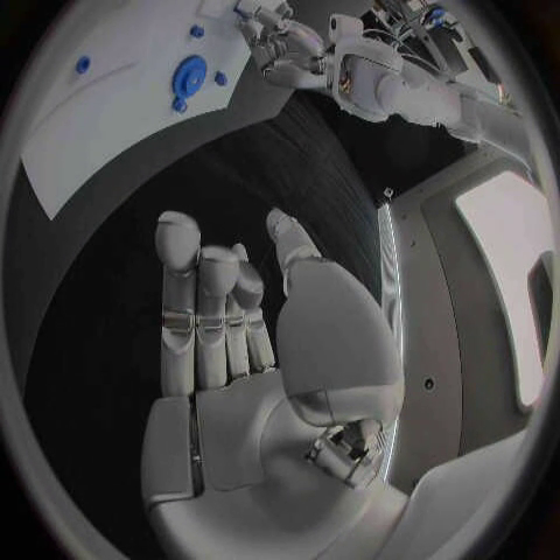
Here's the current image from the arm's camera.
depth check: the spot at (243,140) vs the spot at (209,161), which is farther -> The more distant is the spot at (243,140).
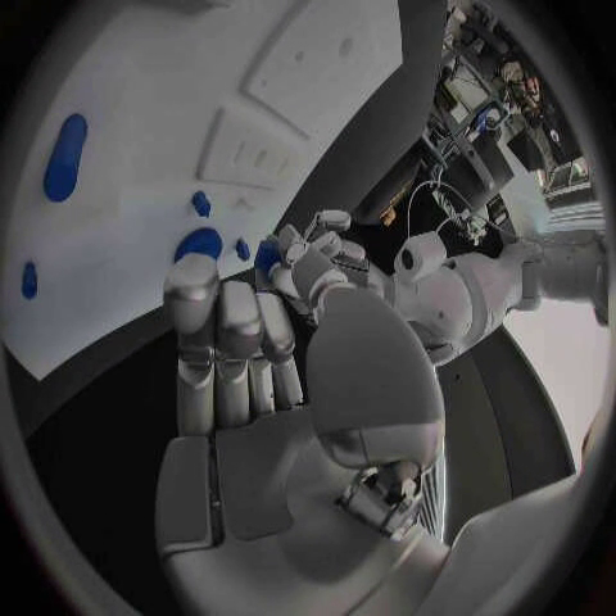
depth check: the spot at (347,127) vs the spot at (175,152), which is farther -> The more distant is the spot at (347,127).
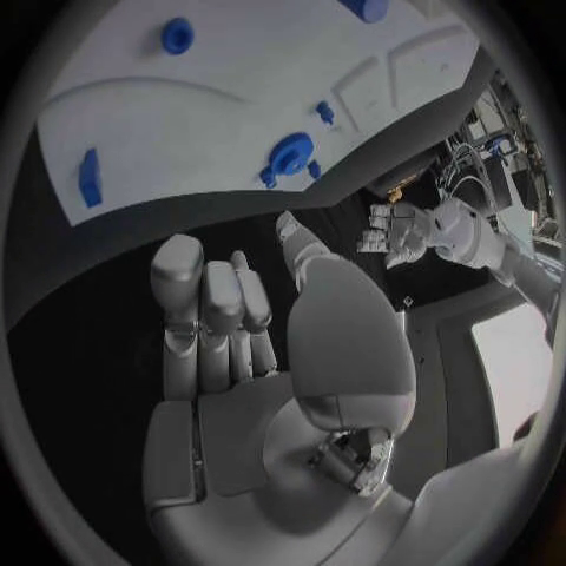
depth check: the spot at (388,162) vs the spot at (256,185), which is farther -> The more distant is the spot at (388,162).
